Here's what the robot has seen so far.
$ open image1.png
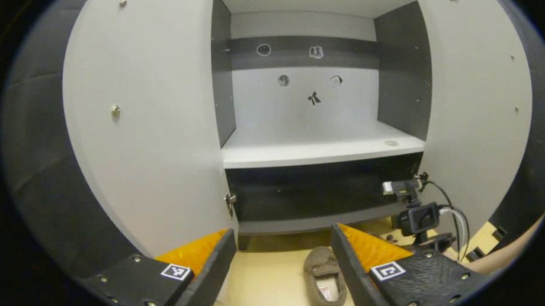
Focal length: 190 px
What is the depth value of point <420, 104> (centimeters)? 36.3 centimetres.
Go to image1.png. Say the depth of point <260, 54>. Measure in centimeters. 54.5 centimetres.
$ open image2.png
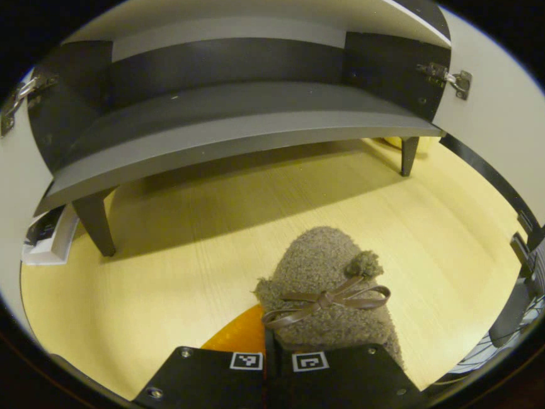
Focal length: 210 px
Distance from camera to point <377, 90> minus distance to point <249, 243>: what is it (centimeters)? 7.8 centimetres.
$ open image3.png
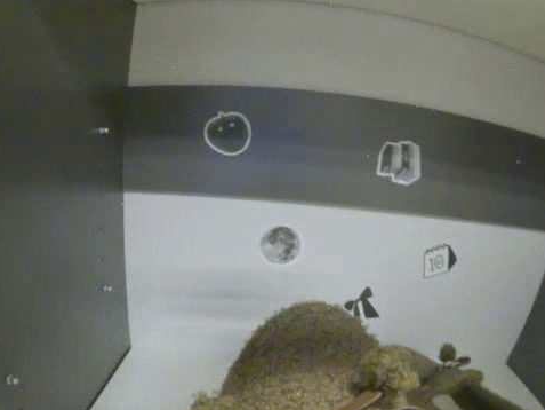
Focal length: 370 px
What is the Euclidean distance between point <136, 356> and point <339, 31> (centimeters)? 43.9 centimetres.
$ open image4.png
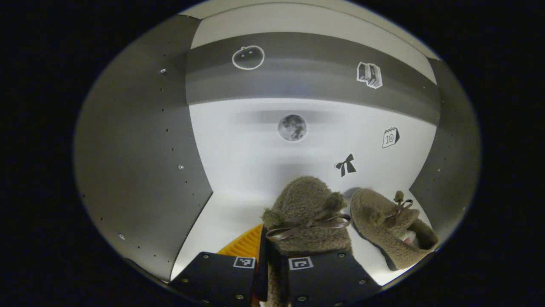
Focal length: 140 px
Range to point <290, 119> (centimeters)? 17.1 centimetres.
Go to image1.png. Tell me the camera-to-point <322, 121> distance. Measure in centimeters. 62.5 centimetres.
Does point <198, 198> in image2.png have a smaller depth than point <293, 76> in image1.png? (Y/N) Y.
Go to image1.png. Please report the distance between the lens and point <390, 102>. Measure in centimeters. 51.1 centimetres.
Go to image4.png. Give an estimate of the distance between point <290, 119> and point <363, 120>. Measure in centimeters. 10.5 centimetres.
